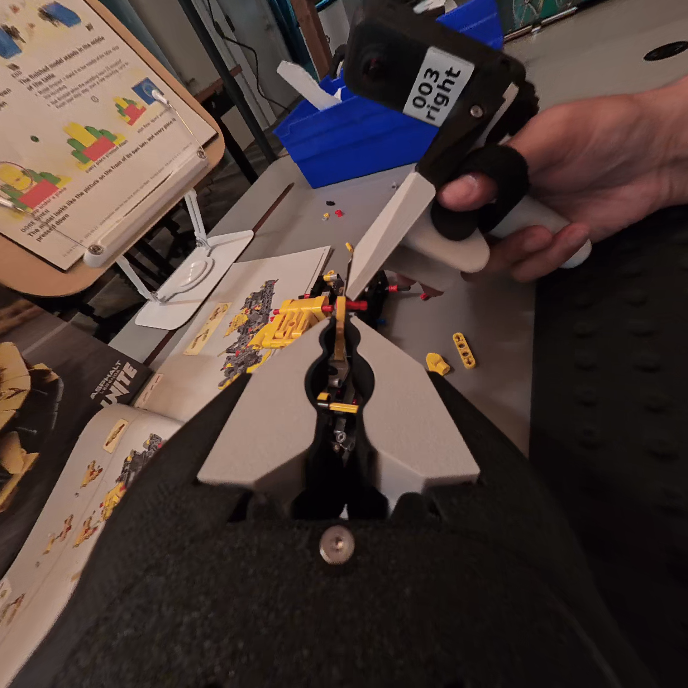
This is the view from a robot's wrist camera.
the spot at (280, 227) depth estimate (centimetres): 48.8
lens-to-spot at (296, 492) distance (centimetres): 7.4
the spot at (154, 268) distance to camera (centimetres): 226.3
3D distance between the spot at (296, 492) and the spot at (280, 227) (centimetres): 48.7
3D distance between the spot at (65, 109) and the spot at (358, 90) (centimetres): 36.6
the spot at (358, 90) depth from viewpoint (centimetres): 19.6
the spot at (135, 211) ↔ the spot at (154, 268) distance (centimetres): 232.3
